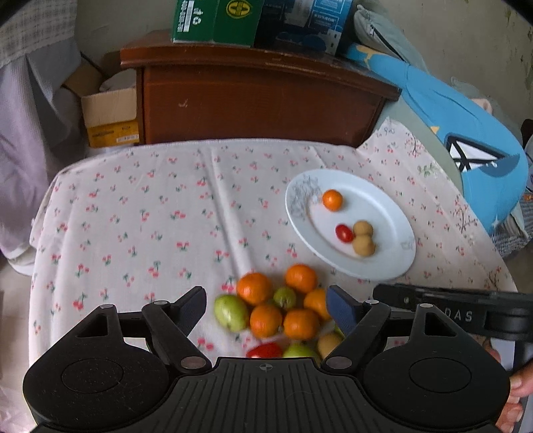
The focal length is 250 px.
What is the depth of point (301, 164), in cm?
41.0
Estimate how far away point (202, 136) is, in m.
0.387
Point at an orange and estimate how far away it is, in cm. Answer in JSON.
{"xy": [265, 317], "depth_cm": 19.9}
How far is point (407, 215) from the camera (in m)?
0.389
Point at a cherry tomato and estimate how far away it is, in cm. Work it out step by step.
Pixel: (343, 232)
Edge pixels: (335, 227), (352, 240)
Size in the image = √((352 − 335)² + (240 − 227)²) = 21 px
Real size ≈ 2.6 cm
Distance from the camera = focal length × real size ÷ size in the image = 250 × 2.6 ÷ 21 = 31.0 cm
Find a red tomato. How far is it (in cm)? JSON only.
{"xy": [270, 349], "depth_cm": 19.1}
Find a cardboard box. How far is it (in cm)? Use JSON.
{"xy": [223, 21], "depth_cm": 24.0}
